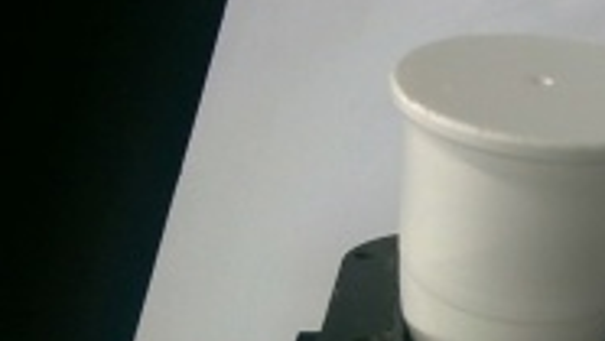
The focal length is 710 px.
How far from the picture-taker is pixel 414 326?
77 millimetres

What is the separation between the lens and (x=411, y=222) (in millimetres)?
72

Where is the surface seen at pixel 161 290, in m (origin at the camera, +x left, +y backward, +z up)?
(0.095, -0.505, -0.084)

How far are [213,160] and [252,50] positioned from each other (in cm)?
7.6

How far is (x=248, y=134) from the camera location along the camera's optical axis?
1.436 ft

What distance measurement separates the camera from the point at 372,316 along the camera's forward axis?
0.261 ft

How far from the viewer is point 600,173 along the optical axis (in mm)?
58

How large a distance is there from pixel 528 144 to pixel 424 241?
0.017m

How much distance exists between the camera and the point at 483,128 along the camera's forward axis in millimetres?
60

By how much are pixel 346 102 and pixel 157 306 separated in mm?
245

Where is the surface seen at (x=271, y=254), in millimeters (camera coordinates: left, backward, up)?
(14, -353, -42)

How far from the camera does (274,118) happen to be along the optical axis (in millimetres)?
406

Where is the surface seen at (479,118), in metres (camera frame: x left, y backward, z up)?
(-0.016, -0.062, 0.005)

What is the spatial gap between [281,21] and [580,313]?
39.4cm

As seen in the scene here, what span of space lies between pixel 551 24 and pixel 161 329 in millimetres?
348

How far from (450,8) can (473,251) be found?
0.727 ft

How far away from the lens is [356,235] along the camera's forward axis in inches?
11.18

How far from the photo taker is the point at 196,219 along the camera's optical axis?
481 mm
